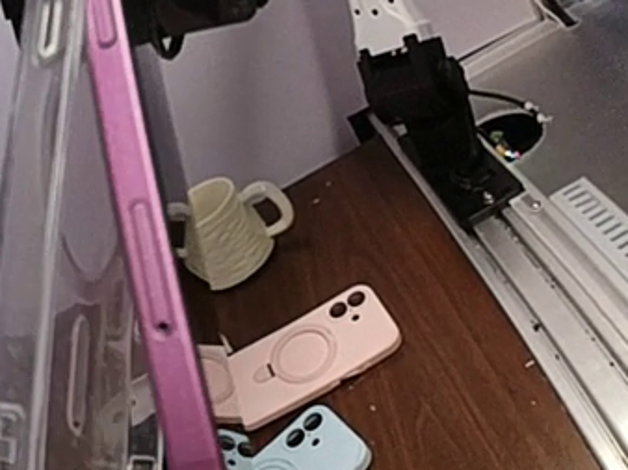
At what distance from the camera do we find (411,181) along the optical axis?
25.99 inches

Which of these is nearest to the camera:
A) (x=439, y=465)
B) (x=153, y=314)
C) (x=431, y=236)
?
(x=153, y=314)

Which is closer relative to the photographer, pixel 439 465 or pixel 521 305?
pixel 439 465

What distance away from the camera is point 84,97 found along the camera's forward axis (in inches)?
3.14

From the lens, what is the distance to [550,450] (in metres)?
0.36

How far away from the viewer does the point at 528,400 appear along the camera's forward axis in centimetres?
39.7

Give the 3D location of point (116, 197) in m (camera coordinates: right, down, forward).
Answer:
(-0.024, -0.004, 0.073)

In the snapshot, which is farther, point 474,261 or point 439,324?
point 474,261

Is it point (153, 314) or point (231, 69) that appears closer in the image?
point (153, 314)

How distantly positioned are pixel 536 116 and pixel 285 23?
1.039 feet

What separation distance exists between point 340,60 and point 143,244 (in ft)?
2.40

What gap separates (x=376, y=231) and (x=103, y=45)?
548 millimetres

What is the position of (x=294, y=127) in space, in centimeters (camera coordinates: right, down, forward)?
(-2.4, -13.8, 79.5)

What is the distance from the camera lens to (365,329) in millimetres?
501

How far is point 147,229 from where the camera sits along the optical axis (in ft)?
0.24

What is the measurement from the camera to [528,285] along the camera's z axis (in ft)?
1.55

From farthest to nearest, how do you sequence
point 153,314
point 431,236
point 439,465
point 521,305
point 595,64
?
1. point 595,64
2. point 431,236
3. point 521,305
4. point 439,465
5. point 153,314

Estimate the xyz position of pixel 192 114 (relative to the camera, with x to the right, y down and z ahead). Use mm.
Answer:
(-152, -152, 765)

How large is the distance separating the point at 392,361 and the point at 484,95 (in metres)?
0.36

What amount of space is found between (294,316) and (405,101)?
0.22 metres

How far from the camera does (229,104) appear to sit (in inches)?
30.24

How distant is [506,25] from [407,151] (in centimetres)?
25.4

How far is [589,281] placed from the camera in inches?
17.42
